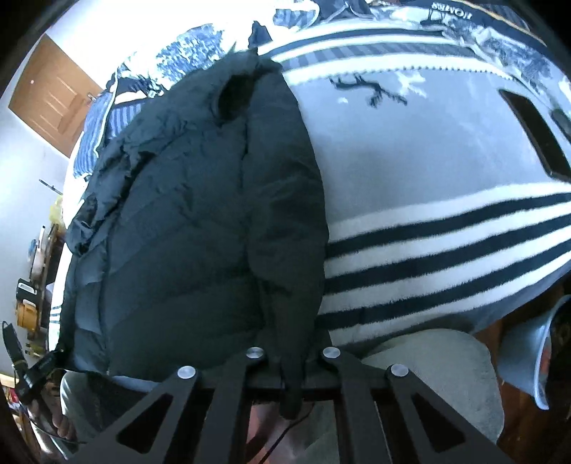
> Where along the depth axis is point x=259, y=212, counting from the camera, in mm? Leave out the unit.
152
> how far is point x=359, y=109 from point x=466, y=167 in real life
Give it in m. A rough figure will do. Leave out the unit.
0.13
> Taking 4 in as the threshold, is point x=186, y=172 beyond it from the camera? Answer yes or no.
yes
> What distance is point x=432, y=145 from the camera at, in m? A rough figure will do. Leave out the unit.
0.15
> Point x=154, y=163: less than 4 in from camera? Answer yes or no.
no
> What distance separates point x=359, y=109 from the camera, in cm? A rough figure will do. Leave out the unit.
19
